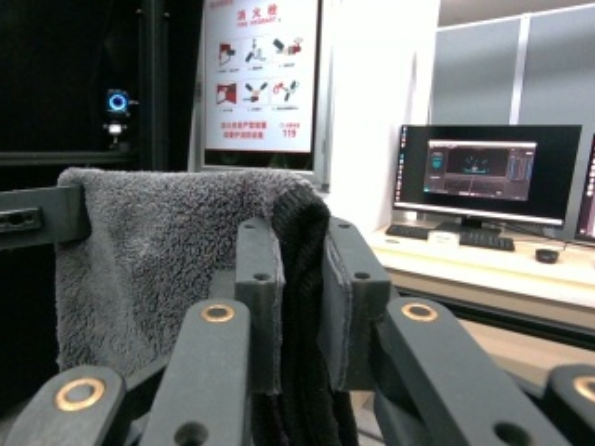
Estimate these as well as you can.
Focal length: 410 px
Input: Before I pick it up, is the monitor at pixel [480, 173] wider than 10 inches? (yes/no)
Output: yes
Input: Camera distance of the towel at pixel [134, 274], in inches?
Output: ~5.7 inches
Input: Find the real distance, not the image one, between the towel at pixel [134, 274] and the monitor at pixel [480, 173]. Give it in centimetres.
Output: ~167.5 centimetres
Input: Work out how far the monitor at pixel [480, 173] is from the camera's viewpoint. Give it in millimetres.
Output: ~1543 millimetres
